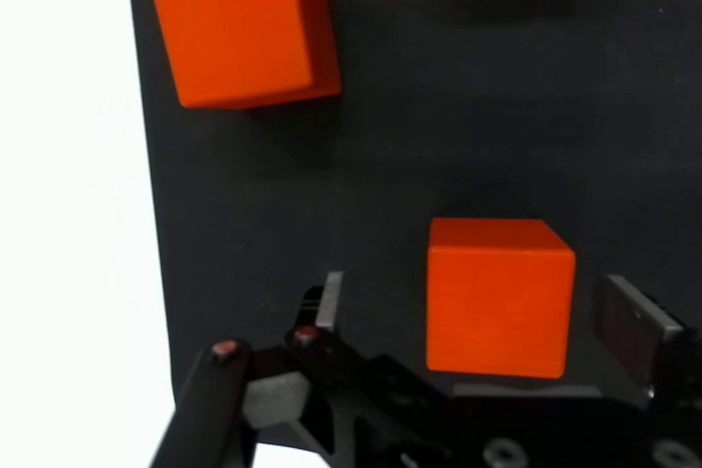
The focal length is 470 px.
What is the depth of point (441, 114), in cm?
21.6
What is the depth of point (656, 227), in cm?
21.8
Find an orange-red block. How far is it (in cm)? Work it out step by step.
Pixel: (501, 260)
Edges: (427, 296), (570, 299)
Span in pixels = sqrt((570 - 427)^2 + (299 - 296)^2) = 143 px
Real span ≈ 4.9 cm
Distance = focal length * real span / span in pixels = 470 * 4.9 / 143 = 16.1 cm
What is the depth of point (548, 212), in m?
0.22
